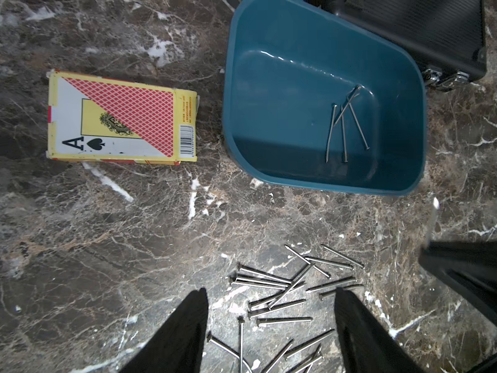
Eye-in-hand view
How far must the fingertips go to be at the card box seen at (x=121, y=117)? (in mm)
185 millimetres.
